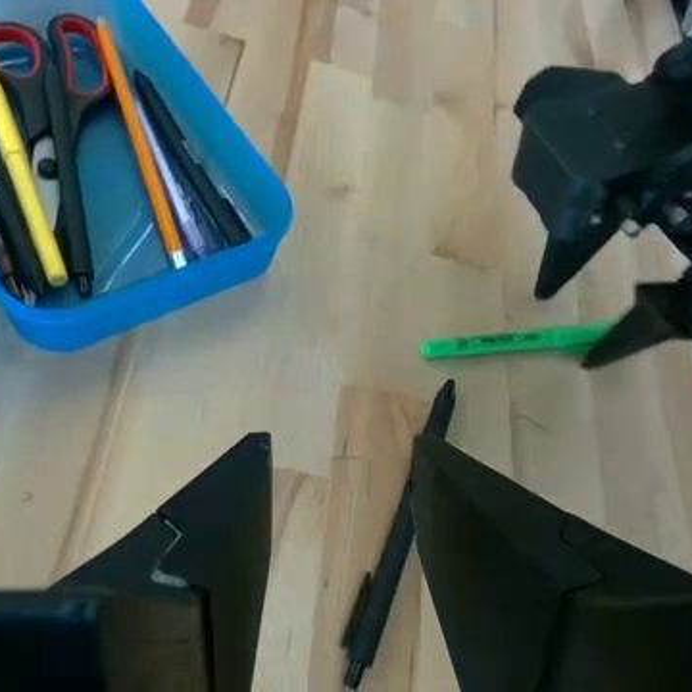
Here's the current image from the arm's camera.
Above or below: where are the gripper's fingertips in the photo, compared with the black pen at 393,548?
above
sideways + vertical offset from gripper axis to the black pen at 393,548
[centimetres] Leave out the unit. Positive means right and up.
3.4, -11.1
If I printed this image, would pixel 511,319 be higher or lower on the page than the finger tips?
higher
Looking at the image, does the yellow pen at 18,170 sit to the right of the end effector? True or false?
false
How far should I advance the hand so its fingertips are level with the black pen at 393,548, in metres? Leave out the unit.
0.120
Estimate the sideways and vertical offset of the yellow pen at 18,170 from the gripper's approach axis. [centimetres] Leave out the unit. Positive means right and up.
-14.1, 3.5
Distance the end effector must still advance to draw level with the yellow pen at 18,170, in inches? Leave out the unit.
8.5
